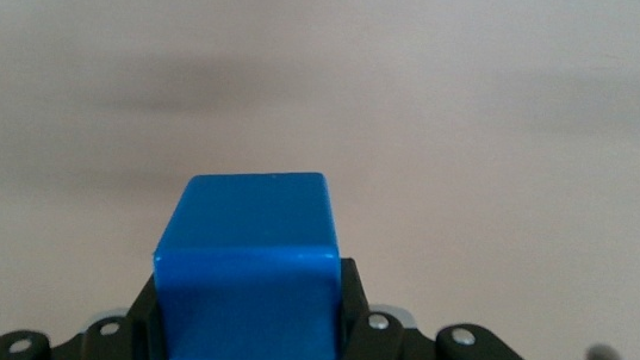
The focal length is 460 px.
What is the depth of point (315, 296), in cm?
12.1
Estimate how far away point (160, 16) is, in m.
0.401
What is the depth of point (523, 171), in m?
0.427
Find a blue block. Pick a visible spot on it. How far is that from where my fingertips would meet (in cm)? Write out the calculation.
Where the fingertips would meet: pixel (256, 279), depth ≈ 16.4 cm
Blue block: pixel (248, 253), depth ≈ 12.1 cm
Forward = object depth - fingertip depth = 12.1 - 16.4 = -4.3 cm
Right of the fingertips ≈ 0.1 cm
Down from the fingertips ≈ -2.3 cm
Distance = sqrt(forward^2 + right^2 + down^2) = sqrt((-4.3)^2 + 0.1^2 + (-2.3)^2) = 4.9 cm
